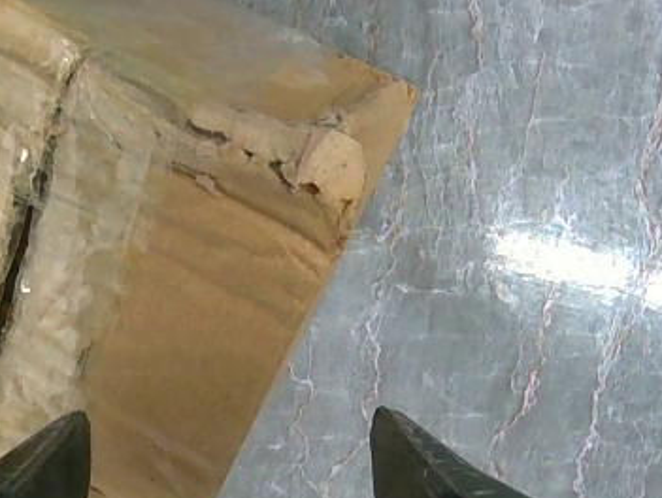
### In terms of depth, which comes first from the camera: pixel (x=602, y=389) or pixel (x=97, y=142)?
Pixel (x=97, y=142)

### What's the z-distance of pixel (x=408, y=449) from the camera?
0.121 metres

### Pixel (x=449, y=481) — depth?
0.103 metres

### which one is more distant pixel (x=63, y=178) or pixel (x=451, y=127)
Pixel (x=451, y=127)

